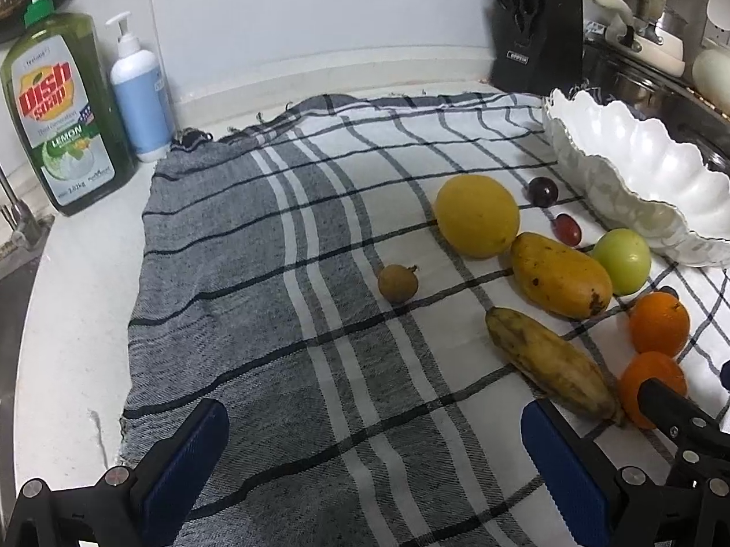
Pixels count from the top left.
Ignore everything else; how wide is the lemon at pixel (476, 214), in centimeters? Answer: approximately 5.8 centimeters
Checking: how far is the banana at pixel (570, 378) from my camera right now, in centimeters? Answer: approximately 16.0 centimeters
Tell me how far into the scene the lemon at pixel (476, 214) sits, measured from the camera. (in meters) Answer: approximately 0.207 meters
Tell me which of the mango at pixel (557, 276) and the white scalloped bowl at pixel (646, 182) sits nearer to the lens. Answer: the mango
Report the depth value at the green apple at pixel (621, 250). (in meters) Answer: approximately 0.201 meters
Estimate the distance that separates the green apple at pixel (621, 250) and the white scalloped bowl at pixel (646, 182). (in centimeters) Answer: approximately 24.3 centimeters
